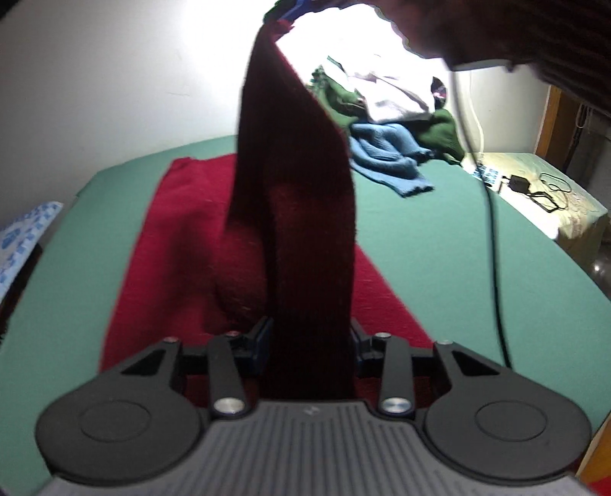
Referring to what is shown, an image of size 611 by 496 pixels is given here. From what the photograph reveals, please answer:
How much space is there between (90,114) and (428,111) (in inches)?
29.77

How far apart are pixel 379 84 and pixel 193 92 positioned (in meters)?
0.415

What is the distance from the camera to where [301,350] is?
13.5 centimetres

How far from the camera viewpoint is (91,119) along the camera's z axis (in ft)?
1.549

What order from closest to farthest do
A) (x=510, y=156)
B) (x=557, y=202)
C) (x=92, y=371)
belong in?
1. (x=92, y=371)
2. (x=557, y=202)
3. (x=510, y=156)

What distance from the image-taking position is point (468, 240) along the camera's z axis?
31.6 centimetres

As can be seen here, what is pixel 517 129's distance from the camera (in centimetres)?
89.2

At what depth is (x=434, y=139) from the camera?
477 millimetres

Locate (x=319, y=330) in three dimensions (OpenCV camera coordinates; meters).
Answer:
(0.002, 0.036, 0.134)

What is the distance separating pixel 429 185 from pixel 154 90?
2.023 ft

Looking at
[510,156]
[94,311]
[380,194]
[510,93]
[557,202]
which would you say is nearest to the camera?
[94,311]

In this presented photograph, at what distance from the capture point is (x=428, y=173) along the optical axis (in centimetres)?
45.0

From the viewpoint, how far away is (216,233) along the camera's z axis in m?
0.283

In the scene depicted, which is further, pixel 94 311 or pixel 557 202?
pixel 557 202

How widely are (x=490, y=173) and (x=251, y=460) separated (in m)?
0.865

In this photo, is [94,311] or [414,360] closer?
[414,360]

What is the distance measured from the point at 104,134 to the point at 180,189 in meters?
0.401

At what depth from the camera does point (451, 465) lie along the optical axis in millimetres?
40

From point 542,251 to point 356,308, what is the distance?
0.289m

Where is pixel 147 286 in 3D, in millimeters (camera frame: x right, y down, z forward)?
(-157, 30, 235)

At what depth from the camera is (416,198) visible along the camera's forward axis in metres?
0.388

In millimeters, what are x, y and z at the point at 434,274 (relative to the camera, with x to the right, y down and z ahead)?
(122, 20, 276)

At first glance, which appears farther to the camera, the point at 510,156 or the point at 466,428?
the point at 510,156
